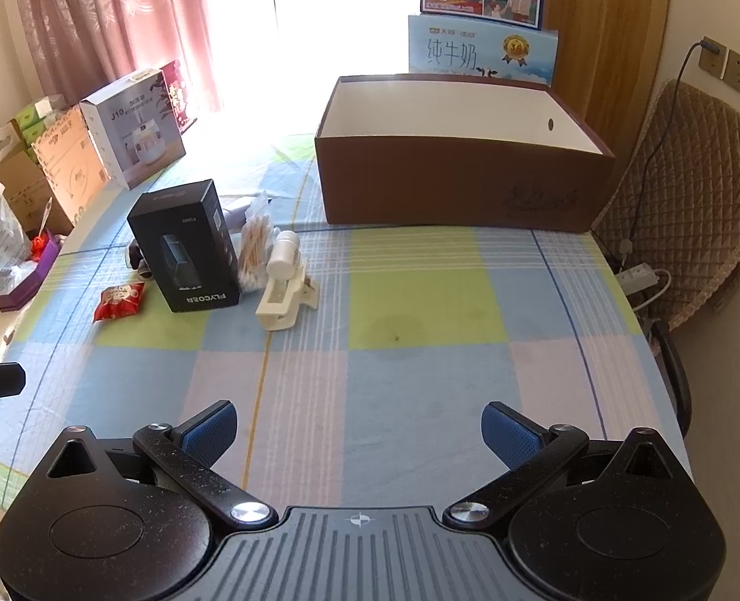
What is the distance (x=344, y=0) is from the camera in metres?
1.299

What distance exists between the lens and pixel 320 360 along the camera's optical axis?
329 mm

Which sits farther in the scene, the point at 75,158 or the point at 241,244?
the point at 75,158

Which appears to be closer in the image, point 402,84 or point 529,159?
point 529,159

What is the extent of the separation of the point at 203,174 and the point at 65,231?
0.905 m

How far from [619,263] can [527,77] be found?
52.4 cm

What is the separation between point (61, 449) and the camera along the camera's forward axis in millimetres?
61

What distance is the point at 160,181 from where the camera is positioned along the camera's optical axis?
0.562 metres

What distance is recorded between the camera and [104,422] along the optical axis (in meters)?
0.281

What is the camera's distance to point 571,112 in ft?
1.396

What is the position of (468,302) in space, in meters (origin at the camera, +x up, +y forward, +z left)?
(-0.002, 0.366, -0.098)

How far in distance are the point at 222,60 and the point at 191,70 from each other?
0.146 metres

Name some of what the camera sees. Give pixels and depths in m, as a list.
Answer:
- cream plastic clip (286, 301): 0.341 m
- blue carton (481, 54): 0.546 m
- small white bottle (283, 256): 0.346 m
- checked pastel tablecloth (426, 289): 0.381 m
- large open brown cardboard box (461, 184): 0.394 m

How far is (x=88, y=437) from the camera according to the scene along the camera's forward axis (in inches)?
2.70

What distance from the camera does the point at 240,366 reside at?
32.6 centimetres

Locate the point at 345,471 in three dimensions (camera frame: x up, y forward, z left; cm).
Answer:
(-12.9, 26.1, 1.8)

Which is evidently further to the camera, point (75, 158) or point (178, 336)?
point (75, 158)

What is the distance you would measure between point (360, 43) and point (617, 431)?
1818mm
